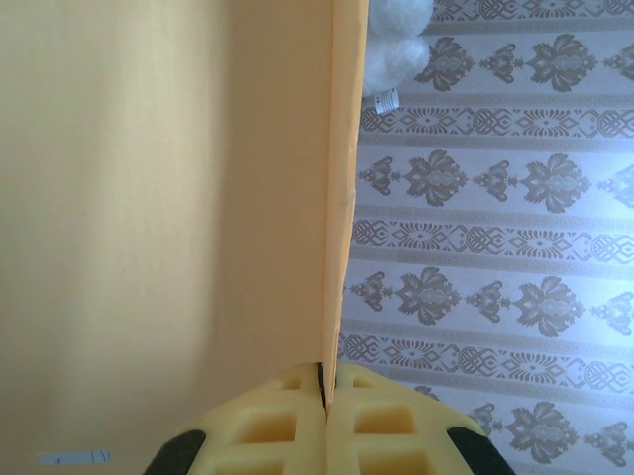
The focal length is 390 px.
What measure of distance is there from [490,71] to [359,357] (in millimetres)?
380

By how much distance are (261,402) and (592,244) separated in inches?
18.97

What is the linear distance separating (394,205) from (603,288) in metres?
0.250

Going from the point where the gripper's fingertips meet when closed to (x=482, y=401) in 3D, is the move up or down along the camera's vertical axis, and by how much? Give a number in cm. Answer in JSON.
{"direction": "down", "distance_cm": 15.4}

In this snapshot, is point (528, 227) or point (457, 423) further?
point (528, 227)

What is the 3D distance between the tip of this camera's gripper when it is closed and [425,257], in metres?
0.391

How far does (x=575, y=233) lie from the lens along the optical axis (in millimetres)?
436

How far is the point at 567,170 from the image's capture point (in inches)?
17.34

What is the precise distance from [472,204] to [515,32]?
8.41 inches

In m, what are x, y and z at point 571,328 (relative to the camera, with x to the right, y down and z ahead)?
(0.283, 0.103, 0.432)

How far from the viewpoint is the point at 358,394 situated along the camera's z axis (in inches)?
2.92

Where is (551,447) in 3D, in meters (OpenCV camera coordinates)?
(0.260, 0.236, 0.429)

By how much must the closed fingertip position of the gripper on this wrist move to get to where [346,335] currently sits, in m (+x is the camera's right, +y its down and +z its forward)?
(0.031, 0.085, 0.381)

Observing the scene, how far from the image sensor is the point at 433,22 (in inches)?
18.70

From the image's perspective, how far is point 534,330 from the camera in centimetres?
43.8

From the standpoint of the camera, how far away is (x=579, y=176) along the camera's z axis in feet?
1.437

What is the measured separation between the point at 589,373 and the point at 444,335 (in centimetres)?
16.1

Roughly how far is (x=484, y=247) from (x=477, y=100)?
0.177m

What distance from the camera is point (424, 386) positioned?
0.457 meters

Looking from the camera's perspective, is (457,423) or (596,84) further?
(596,84)

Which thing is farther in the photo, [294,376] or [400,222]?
[400,222]

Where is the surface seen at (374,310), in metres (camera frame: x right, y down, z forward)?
(0.067, 0.089, 0.471)

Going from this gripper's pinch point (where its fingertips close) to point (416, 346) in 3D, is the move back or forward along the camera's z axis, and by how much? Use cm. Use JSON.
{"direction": "forward", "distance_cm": 36.7}

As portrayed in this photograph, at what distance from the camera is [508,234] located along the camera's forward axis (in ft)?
1.471

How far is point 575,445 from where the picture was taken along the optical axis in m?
0.425
